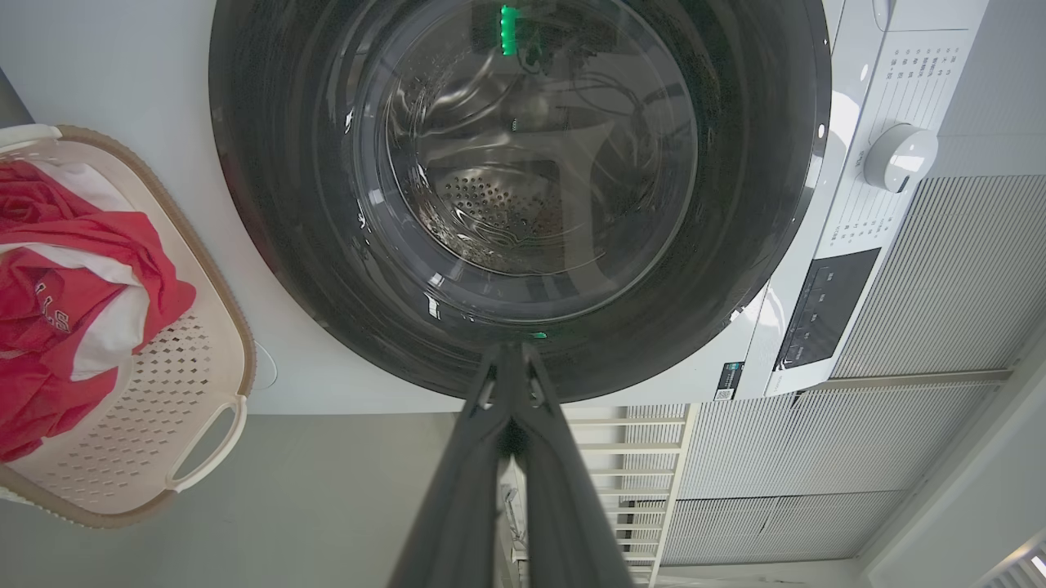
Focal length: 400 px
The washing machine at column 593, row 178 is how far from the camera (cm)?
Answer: Close to 37.1 cm.
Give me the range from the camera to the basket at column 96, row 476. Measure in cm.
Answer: Its depth is about 32.8 cm.
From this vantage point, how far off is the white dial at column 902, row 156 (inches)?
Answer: Looks like 12.6 in.
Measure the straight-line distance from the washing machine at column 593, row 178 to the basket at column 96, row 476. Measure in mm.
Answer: I get 508 mm.
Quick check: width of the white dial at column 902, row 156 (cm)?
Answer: Roughly 5.0 cm.
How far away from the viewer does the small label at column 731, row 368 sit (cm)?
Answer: Roughly 46.0 cm from the viewpoint.
